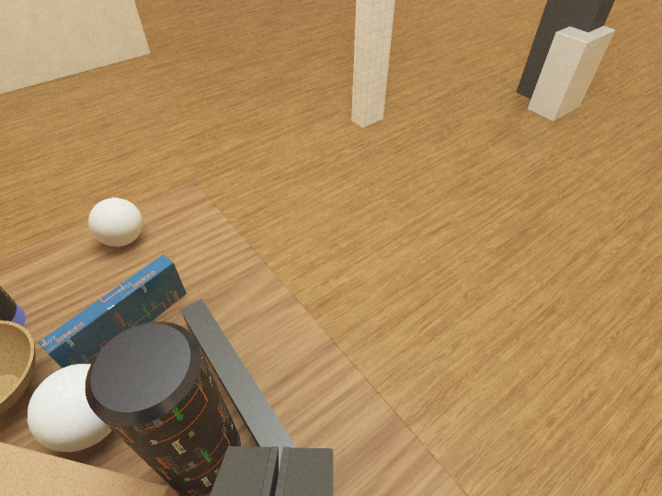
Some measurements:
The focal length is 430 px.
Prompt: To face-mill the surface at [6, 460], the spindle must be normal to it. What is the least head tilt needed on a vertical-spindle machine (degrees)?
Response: 0

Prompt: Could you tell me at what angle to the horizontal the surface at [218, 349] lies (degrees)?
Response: 0

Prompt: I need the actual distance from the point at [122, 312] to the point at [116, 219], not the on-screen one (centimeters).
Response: 11

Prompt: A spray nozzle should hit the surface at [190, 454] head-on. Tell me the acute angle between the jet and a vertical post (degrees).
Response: 90

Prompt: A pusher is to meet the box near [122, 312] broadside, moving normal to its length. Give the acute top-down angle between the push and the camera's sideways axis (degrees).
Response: 39

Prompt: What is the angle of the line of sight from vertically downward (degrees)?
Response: 42

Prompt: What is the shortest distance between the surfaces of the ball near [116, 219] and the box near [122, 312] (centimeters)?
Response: 7

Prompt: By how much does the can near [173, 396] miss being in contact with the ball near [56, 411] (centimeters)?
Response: 3

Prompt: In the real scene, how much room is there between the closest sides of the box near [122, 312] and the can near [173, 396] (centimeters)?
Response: 9

